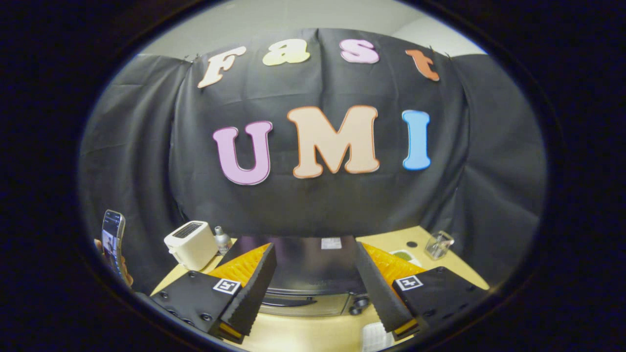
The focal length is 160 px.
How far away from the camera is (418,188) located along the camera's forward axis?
68.1 cm

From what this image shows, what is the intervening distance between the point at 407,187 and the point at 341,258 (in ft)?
1.806

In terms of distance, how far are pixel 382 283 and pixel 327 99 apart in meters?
0.697

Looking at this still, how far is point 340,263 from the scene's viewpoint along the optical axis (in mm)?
298

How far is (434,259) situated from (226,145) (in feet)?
3.499

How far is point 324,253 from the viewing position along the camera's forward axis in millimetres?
340

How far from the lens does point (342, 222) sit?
716 millimetres

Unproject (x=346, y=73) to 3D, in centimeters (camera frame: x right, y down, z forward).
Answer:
(13.8, -56.8, 55.6)

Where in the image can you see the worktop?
(313, 335)

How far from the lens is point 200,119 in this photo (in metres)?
0.612

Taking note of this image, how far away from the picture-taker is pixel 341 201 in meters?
0.690

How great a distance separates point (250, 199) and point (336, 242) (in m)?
0.496

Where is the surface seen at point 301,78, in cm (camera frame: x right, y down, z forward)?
(-6.5, -52.9, 57.0)

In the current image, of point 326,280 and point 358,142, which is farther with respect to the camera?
point 358,142

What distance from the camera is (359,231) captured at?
0.726 metres

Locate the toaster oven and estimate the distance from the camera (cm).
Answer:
(313,274), 27.0 cm

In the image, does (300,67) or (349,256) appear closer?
(349,256)

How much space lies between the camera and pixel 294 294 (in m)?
0.213

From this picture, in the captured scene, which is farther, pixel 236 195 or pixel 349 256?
pixel 236 195
